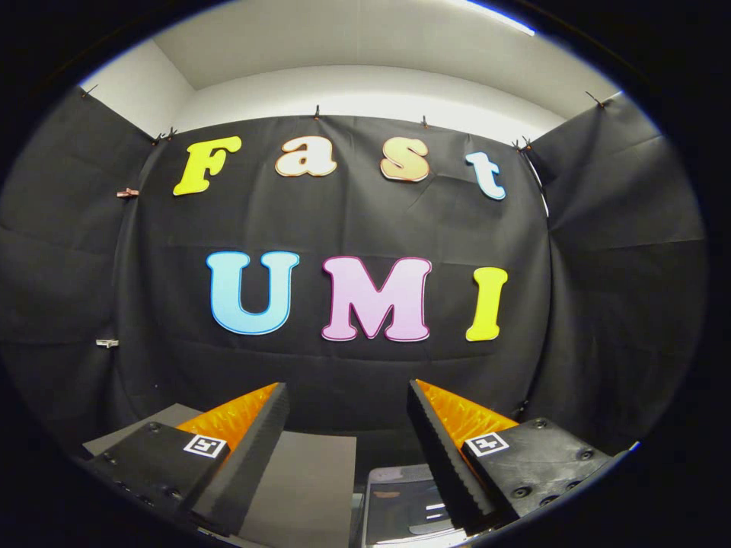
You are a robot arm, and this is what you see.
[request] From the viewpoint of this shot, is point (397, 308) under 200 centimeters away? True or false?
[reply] true
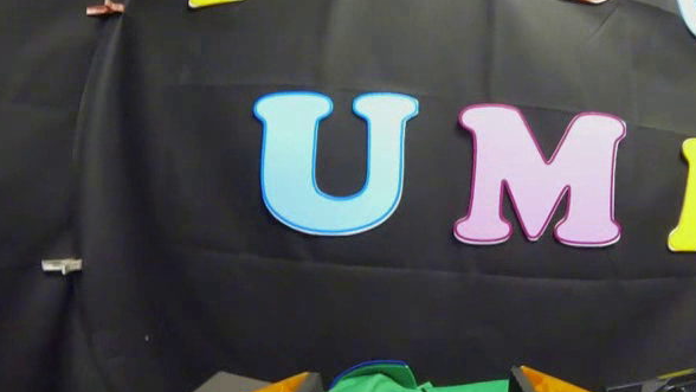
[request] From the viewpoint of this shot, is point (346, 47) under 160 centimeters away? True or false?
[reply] true
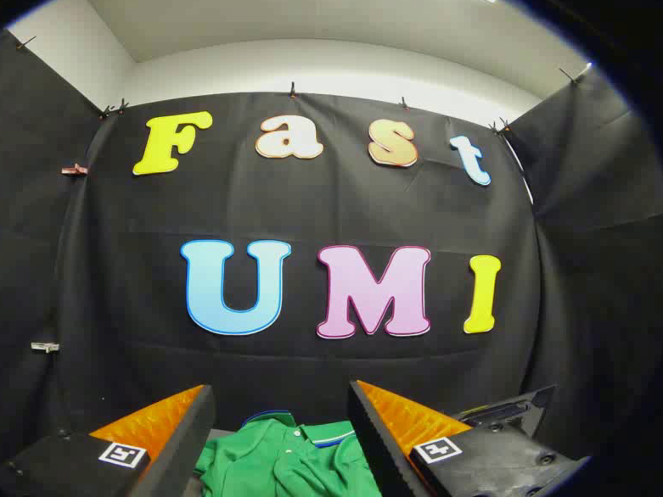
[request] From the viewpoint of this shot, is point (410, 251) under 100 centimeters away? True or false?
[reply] true
